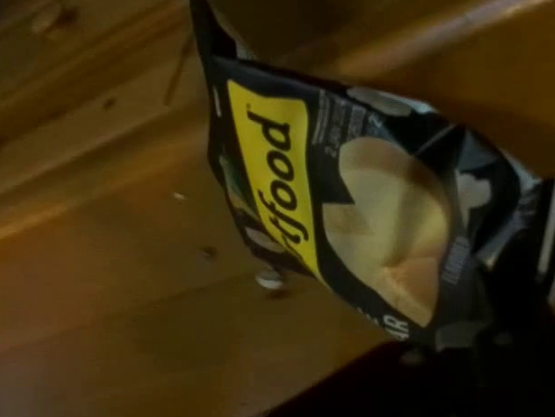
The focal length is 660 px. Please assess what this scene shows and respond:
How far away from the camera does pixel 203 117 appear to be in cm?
29.6

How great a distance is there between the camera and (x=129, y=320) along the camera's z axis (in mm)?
421

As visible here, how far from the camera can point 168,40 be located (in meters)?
0.551

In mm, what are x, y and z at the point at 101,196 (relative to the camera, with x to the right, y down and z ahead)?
(-82, -6, 335)

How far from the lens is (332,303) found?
37.4 cm

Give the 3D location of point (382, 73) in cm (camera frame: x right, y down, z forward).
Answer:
(4.0, -5.2, 25.1)

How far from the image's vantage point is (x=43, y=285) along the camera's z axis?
40.3cm

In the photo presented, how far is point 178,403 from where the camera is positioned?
50.6cm

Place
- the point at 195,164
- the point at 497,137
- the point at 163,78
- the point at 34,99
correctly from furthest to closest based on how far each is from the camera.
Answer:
the point at 34,99, the point at 163,78, the point at 195,164, the point at 497,137

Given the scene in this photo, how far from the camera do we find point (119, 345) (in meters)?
0.447

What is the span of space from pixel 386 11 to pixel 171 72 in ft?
0.883

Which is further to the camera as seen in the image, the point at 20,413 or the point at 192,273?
the point at 20,413

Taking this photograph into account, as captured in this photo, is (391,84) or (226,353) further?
(226,353)

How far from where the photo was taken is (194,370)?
0.461 metres

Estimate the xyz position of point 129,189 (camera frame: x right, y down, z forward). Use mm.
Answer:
(-68, -8, 327)

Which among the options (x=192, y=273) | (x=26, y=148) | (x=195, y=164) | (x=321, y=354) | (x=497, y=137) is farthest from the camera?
(x=26, y=148)

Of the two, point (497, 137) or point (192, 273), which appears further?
point (192, 273)

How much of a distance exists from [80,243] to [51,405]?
0.747 ft

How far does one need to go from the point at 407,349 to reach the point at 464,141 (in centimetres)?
5.7

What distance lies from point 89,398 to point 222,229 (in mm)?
251

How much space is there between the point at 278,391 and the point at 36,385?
0.178 meters

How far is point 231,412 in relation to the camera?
0.505 meters

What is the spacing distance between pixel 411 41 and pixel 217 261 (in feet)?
0.551
